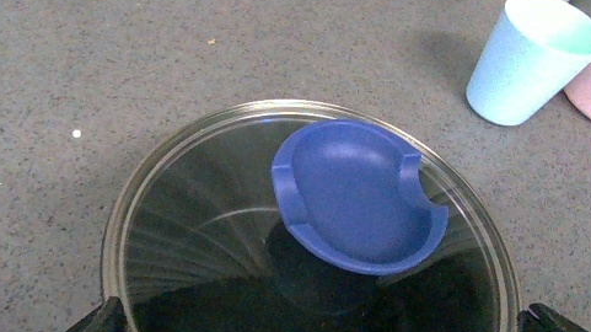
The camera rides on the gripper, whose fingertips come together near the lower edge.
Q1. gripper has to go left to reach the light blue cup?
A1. Nope

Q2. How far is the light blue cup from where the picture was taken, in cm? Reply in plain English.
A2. As far as I can tell, the light blue cup is 33.6 centimetres from the camera.

